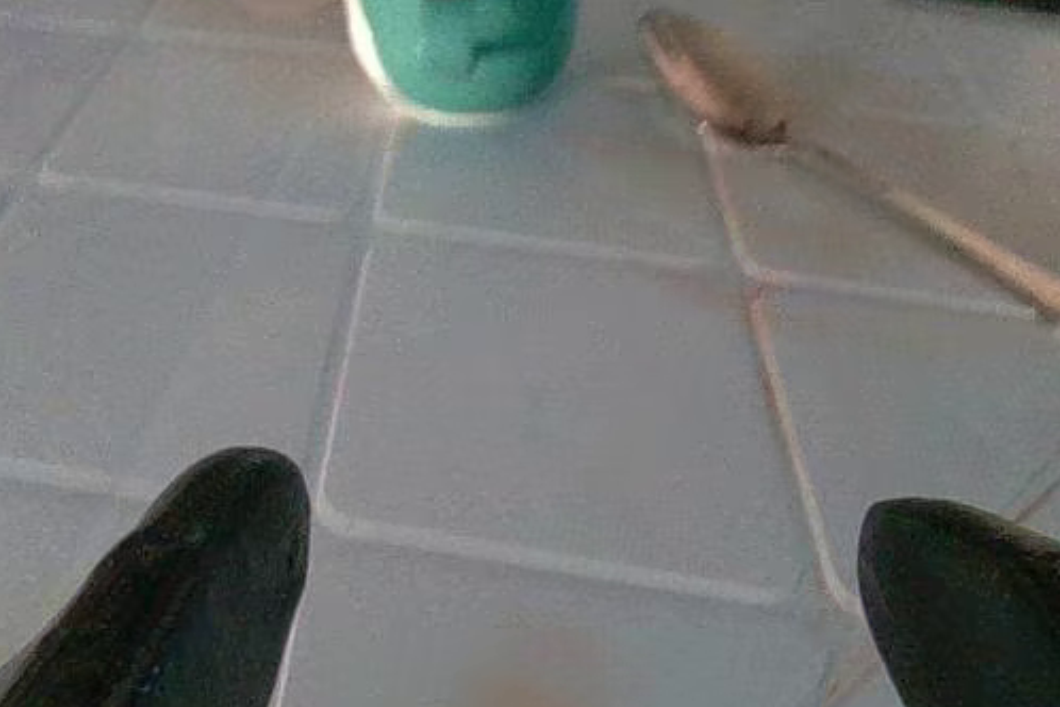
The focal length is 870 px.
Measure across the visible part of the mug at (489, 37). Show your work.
True size ≈ 7.4 cm
Endpoints: (350, 37), (573, 37)
Apparent size = 573 - 350 = 223 px
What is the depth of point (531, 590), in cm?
17.2
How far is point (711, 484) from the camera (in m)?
0.193
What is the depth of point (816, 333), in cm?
22.9
